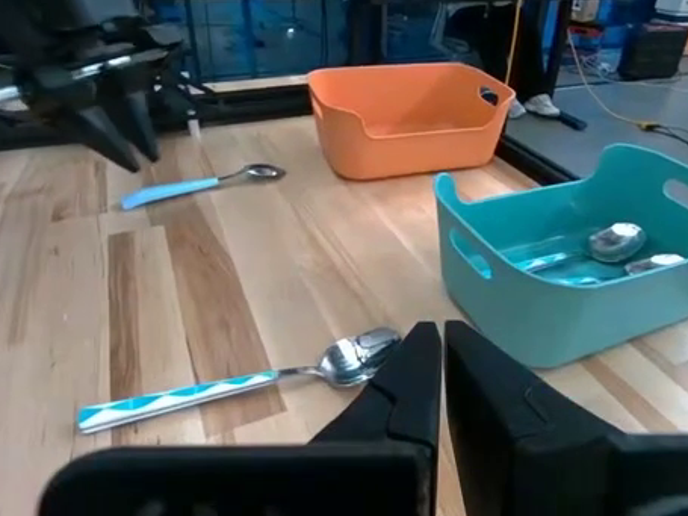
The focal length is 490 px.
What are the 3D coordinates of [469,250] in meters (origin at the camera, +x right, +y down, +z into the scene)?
(0.085, -0.005, 0.324)

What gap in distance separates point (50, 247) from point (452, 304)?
320 mm

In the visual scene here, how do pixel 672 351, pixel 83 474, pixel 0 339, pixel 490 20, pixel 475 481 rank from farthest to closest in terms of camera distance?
pixel 490 20, pixel 0 339, pixel 672 351, pixel 475 481, pixel 83 474

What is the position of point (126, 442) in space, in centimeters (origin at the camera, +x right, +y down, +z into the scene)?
(-11.2, 9.6, 26.6)

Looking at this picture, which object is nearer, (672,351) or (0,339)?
(672,351)

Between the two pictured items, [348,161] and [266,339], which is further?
[348,161]

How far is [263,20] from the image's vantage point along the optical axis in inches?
135.86

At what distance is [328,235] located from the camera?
1.392ft

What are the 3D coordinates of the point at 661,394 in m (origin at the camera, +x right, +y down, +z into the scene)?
(0.190, 0.082, 0.274)

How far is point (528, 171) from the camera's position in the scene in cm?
51.1

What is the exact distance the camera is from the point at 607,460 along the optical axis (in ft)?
0.119

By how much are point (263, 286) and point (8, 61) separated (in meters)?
0.228

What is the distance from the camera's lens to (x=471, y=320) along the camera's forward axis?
0.330 m

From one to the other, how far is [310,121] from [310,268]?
31.9 centimetres

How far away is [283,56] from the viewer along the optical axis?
3.570 metres

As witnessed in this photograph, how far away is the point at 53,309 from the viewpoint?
0.353m

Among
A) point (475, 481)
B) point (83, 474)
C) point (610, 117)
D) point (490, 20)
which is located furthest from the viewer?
point (610, 117)

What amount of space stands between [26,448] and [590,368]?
318 millimetres

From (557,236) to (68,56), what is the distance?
15.78 inches

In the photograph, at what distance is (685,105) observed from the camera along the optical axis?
3297 mm

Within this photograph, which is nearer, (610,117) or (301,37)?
(610,117)

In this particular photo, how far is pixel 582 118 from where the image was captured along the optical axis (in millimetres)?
3067

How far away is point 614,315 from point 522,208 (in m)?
0.136
